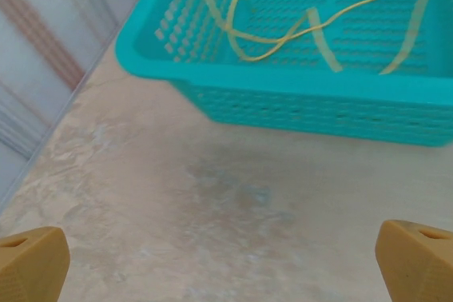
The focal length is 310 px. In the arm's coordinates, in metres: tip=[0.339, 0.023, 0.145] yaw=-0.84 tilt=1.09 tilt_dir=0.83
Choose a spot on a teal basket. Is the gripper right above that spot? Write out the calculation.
Teal basket: pixel (170, 41)
Spot straight below the gripper: (255, 296)
Offset right in the image ~ -0.049 m
Offset up in the image ~ 0.164 m
Image right, in the arm's axes = (cos(yaw), sin(yaw)) = (cos(-0.84), sin(-0.84)) = (0.667, -0.745)
Image up, in the arm's axes = (-sin(yaw), cos(yaw)) = (0.745, 0.667)
Move = offset right * image right + offset up * image up = -0.049 * (0.667, -0.745) + 0.164 * (0.745, 0.667) = (0.089, 0.146) m
Target = tip + move = (0.339, 0.023) + (0.089, 0.146) = (0.428, 0.169) m
Distance to move = sqrt(0.089**2 + 0.146**2) = 0.171 m
Lined up (within 0.02 m)? 0.171 >= 0.02, so no
